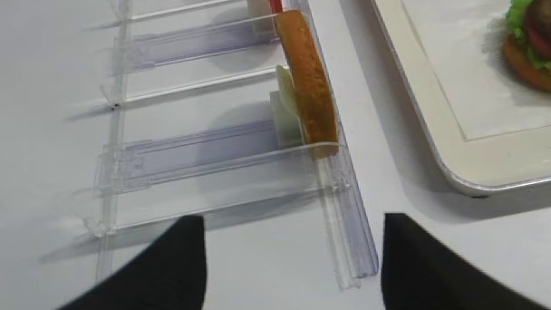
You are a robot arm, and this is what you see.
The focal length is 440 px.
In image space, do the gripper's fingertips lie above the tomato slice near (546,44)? No
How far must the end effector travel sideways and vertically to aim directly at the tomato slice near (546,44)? Right 183 mm / up 18 mm
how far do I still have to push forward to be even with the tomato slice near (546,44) 218 mm
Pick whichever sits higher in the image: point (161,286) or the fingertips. The fingertips
